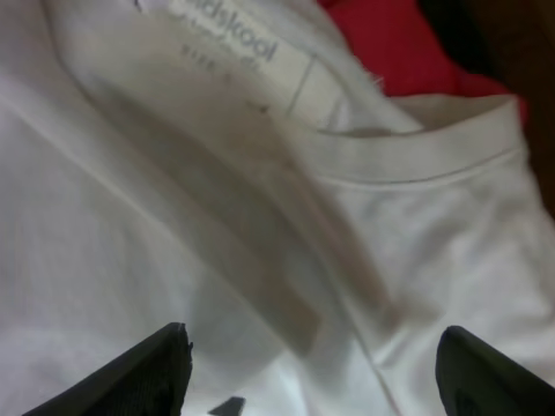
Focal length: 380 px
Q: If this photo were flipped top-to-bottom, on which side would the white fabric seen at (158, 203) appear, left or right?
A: left
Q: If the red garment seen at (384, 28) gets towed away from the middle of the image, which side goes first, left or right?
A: right
